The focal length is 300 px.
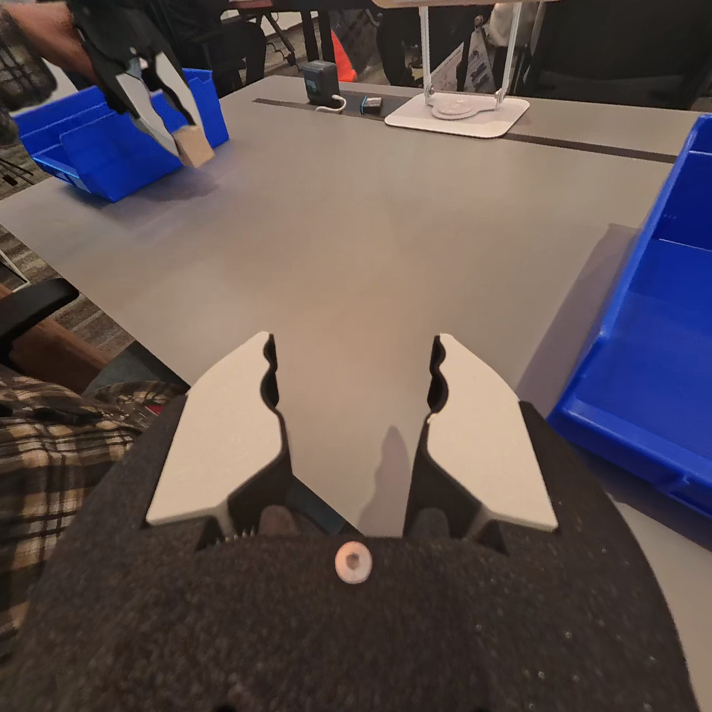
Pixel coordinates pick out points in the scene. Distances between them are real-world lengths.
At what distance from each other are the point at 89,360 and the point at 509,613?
1086 millimetres

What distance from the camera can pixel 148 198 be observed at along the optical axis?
502mm

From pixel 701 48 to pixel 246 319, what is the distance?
55.69 inches

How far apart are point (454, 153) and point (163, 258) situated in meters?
0.46

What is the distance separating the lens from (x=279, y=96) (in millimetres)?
734

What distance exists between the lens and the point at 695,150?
26.0 cm

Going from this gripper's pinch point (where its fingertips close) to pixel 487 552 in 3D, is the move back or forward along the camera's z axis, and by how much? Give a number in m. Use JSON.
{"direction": "back", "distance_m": 0.093}

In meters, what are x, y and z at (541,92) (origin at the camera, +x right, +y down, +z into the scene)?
(0.663, -0.941, 1.067)

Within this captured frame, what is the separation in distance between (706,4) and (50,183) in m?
1.58

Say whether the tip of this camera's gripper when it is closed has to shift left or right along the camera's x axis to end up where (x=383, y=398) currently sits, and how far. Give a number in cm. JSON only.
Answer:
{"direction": "right", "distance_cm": 2.3}

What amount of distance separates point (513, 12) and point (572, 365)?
0.52 metres

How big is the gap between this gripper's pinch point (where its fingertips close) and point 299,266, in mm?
246

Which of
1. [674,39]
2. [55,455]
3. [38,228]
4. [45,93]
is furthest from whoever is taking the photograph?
[674,39]

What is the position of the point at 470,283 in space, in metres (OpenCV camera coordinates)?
(0.119, -0.076, 0.312)

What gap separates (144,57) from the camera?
1.216 feet

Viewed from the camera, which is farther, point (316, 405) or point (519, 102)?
point (519, 102)

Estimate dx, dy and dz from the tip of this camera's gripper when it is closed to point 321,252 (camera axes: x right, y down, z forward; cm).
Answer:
(-4.2, -11.9, 22.5)

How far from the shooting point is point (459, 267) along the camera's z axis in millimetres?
326

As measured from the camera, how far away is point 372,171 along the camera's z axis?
0.47 metres

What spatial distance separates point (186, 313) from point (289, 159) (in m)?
0.36

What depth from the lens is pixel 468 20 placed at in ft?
4.86

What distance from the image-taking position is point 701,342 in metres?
0.24

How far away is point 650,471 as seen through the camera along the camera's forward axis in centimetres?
16.5

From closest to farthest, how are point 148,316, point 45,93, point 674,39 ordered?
point 148,316
point 45,93
point 674,39

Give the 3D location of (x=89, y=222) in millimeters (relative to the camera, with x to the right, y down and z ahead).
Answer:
(-428, -215, 480)

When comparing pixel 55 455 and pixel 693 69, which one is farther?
pixel 693 69

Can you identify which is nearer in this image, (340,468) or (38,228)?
(340,468)
